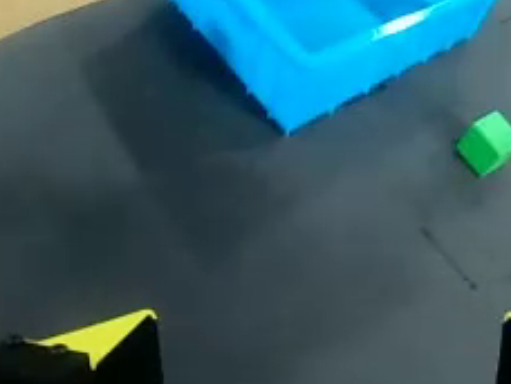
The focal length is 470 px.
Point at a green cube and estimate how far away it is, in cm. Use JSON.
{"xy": [491, 140], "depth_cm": 30.3}
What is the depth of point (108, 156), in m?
0.263
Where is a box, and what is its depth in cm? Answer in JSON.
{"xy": [332, 59], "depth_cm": 25.2}
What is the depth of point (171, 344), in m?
0.213
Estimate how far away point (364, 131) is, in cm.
31.7
